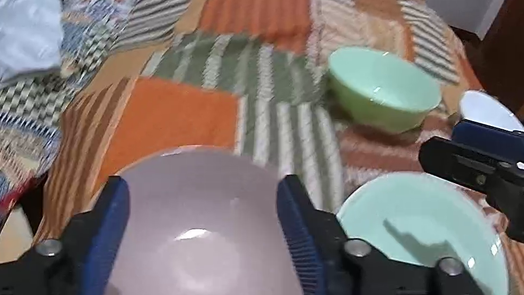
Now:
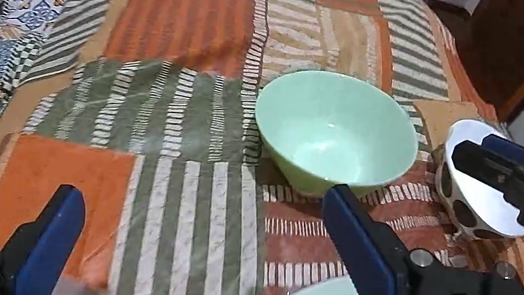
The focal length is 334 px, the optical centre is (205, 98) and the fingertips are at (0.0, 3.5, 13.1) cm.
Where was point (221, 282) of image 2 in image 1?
[317, 177]
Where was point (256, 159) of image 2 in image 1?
[326, 104]
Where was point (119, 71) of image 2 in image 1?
[215, 40]
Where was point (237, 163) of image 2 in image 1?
[314, 106]
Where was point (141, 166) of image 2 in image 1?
[245, 103]
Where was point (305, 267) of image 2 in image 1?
[374, 171]
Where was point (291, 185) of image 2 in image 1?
[356, 120]
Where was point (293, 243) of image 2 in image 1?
[362, 156]
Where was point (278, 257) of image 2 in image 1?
[354, 164]
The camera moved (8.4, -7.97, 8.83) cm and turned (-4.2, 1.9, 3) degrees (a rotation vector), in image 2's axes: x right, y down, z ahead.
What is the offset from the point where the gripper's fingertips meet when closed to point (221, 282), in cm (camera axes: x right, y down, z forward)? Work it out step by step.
In image 1: (317, 177)
Lens distortion: too large to triangulate
Depth by eye ≈ 20.4 cm
Right of the camera ≈ 1.1 cm
Down from the camera ≈ 12.5 cm
From the fingertips = (right, down, depth) - fingertips = (1.1, 12.5, 20.4) - (0.0, 3.5, 13.1) = (1.1, 9.0, 7.3) cm
Is that point where the fingertips would close? no
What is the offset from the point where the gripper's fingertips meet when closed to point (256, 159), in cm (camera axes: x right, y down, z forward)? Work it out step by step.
In image 1: (326, 104)
Lens distortion: small
With the camera's turn undone = (326, 104) rotated by (4.2, -1.9, -3) degrees = (313, 74)
Parallax in y = 74 - 159 = -85 px
Pixels from centre = 74 - 98 = -24 px
Depth = (focal length × move down - pixels from centre × move ahead) / parallax = (334 × (-7.97) - (-24) × 8.83) / (-85) = (-2661.98 - (-211.92)) / (-85) = -2450.06 / (-85) = 28.8 cm
Right of the camera = (x - centre x) × depth / focal length = (256 - 205) × 28.8 / 334 = 4.4 cm
Down from the camera = (y - centre y) × depth / focal length = (159 - 98) × 28.8 / 334 = 5.3 cm
From the fingertips = (right, down, depth) - fingertips = (4.4, 5.3, 28.8) - (0.0, 3.5, 13.1) = (4.4, 1.8, 15.7) cm
Is that point where the fingertips would close? no
